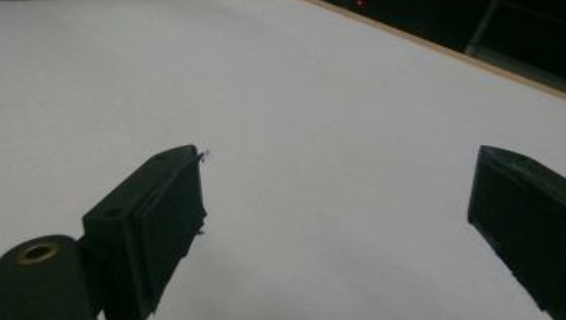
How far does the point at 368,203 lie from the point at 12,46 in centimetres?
27.8

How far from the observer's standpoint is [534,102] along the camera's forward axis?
1.147 ft

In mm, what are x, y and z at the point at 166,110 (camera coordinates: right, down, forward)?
(-76, -33, 237)

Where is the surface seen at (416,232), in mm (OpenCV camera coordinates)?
(71, 39, 186)

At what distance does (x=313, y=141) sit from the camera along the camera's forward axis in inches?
9.28

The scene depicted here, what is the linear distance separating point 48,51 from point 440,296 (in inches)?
12.09

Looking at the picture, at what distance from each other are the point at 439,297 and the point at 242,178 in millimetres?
114

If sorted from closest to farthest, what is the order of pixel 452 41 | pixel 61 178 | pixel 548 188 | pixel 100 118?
1. pixel 548 188
2. pixel 61 178
3. pixel 100 118
4. pixel 452 41

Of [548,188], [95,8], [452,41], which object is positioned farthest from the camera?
[452,41]

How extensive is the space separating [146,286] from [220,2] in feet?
1.38

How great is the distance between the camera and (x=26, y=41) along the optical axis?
280mm

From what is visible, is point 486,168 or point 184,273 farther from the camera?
point 184,273

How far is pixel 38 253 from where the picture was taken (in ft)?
0.21

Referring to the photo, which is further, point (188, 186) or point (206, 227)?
point (206, 227)

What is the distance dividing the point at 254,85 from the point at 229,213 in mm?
134

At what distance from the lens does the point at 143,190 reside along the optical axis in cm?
7.5

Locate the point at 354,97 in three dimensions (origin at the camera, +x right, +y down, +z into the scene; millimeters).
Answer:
(60, -53, 294)

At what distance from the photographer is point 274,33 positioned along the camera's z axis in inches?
14.87

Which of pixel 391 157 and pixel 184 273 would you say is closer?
pixel 184 273

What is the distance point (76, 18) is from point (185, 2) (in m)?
0.12

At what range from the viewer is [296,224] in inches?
7.01

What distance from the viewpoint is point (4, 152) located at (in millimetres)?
187

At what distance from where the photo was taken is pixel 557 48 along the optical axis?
1.36 m
